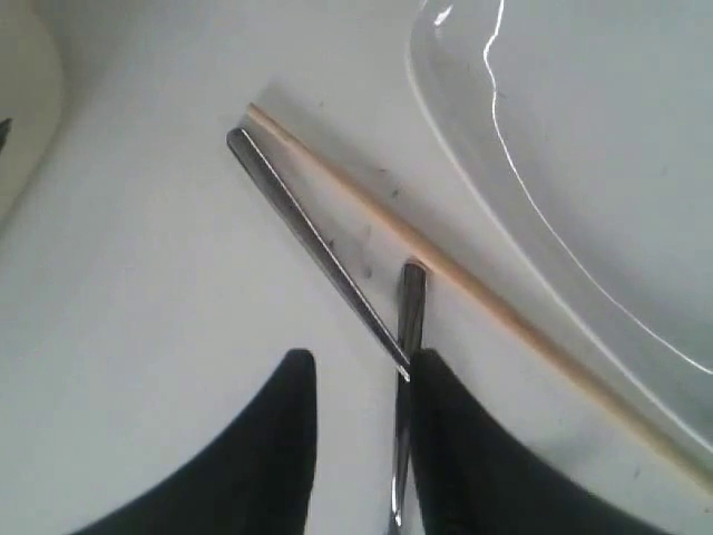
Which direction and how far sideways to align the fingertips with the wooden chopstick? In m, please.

right by 0.027

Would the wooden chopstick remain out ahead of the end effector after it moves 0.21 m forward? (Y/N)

N

